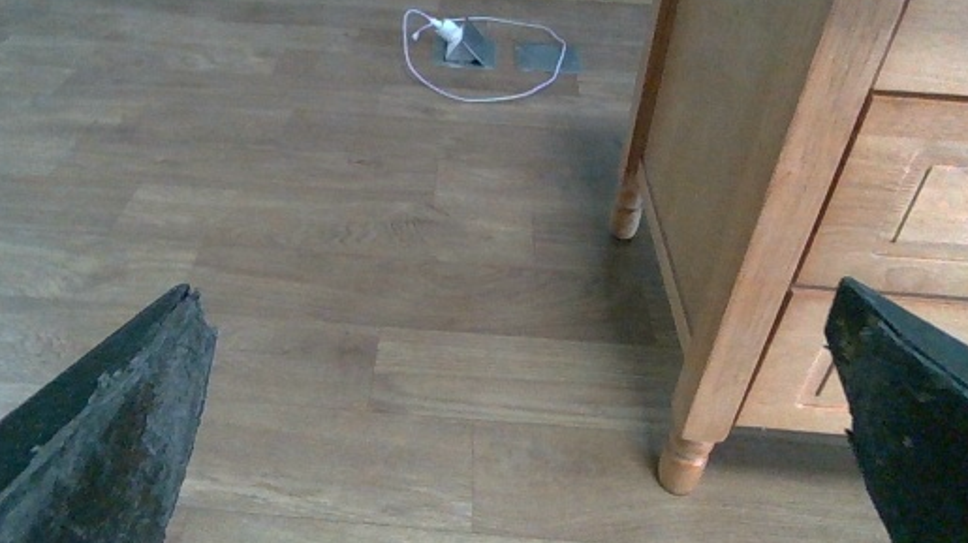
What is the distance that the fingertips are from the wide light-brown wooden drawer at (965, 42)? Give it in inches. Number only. 16
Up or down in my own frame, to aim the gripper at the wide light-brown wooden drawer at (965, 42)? down
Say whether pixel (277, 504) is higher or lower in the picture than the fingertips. lower
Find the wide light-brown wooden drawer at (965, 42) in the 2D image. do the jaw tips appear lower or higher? lower
